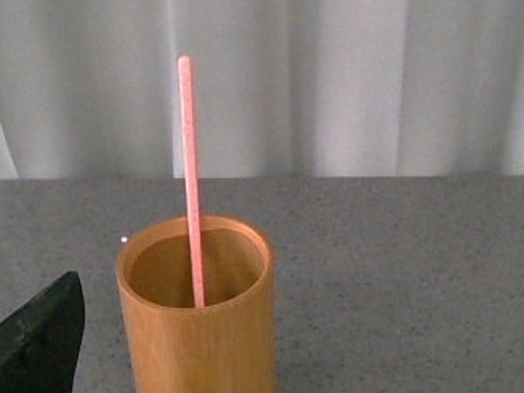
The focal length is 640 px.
lateral and vertical gripper move to the cup at (201,360): Left: 4.9 cm / down: 18.4 cm
gripper approach distance the cup at (201,360): 14.9 cm
